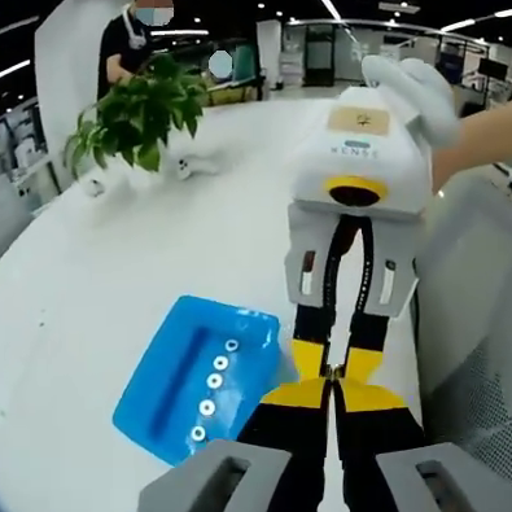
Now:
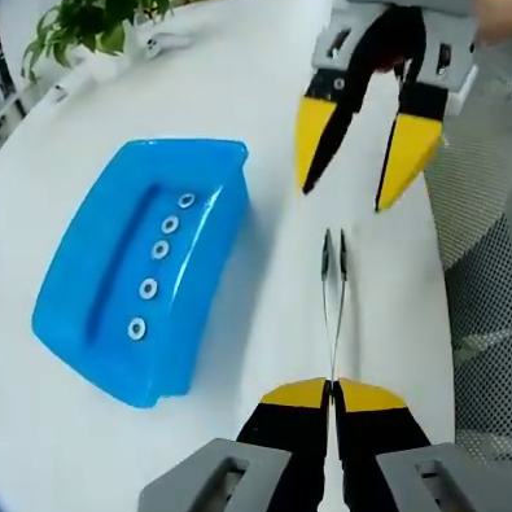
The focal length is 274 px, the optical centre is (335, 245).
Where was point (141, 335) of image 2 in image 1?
[202, 438]
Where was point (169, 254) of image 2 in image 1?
[222, 386]
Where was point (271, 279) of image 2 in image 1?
hidden
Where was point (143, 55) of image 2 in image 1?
[175, 173]
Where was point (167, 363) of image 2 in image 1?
hidden
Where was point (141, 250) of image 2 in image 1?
[198, 377]
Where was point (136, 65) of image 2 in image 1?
[169, 183]
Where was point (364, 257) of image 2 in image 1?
hidden
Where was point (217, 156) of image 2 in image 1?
[257, 322]
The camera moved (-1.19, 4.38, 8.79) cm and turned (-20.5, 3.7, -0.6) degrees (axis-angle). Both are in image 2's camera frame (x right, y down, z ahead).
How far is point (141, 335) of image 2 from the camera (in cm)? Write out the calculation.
Same point in image 1: (202, 438)
Lens distortion: too large to triangulate
Depth by eye ≈ 14.0 cm
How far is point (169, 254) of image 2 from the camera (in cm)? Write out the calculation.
Same point in image 1: (222, 386)
Lens distortion: too large to triangulate
Depth by eye ≈ 17.3 cm
